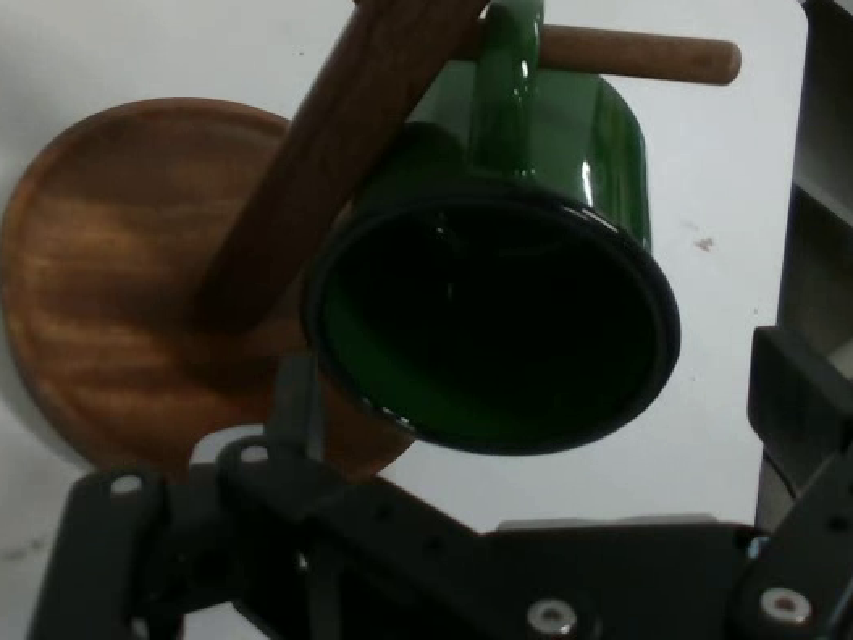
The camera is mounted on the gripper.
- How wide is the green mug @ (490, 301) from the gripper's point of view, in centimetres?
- I'd say 8.3 cm.
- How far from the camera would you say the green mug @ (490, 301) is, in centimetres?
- 29.6 cm, roughly.
